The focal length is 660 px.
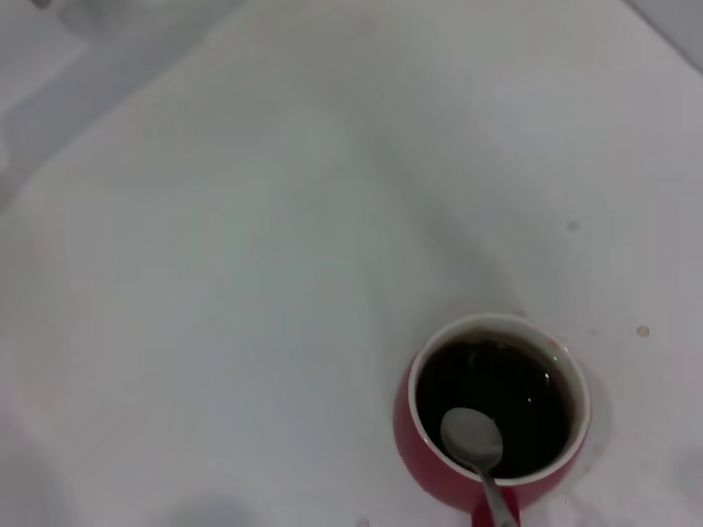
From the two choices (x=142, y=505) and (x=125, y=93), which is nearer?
(x=142, y=505)

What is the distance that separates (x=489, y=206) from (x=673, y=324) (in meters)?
0.129

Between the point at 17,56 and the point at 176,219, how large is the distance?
196mm

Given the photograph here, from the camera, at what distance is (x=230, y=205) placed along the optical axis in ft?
1.442

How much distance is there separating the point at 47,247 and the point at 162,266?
0.077 meters

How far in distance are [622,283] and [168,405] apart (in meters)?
0.278

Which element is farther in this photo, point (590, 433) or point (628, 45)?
point (628, 45)

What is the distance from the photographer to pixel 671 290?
40.0 centimetres

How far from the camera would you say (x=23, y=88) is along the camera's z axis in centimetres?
48.9

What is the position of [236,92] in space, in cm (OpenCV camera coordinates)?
(-8.8, -12.4, 47.8)

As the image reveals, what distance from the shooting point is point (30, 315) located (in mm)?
414

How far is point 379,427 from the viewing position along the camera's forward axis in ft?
1.232

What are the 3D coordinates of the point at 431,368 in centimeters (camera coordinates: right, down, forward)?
(3.6, 5.1, 32.9)

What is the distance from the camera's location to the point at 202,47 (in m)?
0.497

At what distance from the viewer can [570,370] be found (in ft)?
0.987

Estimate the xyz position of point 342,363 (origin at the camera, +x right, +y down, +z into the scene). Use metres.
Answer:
(-0.010, 0.058, 0.392)

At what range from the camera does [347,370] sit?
0.390 metres

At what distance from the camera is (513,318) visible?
0.322 meters

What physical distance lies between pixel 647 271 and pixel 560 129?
0.371 feet

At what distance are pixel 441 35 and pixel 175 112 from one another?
0.657 ft
